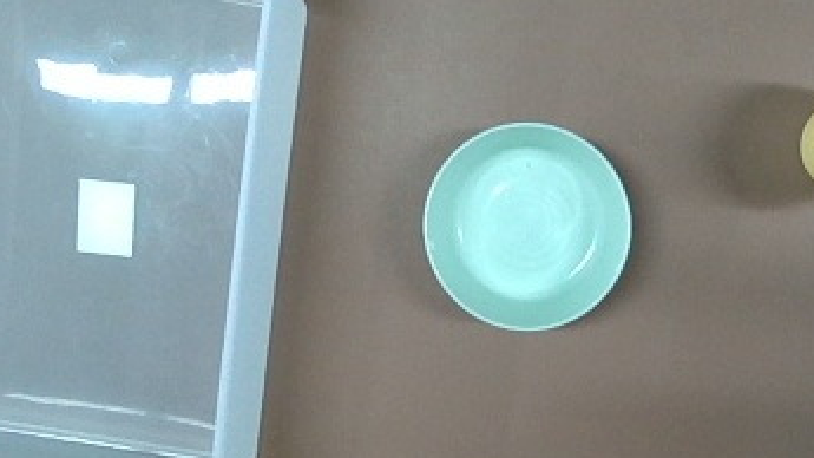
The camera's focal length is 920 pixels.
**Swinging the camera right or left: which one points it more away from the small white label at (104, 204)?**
right

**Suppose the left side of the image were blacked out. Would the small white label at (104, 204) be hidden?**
yes

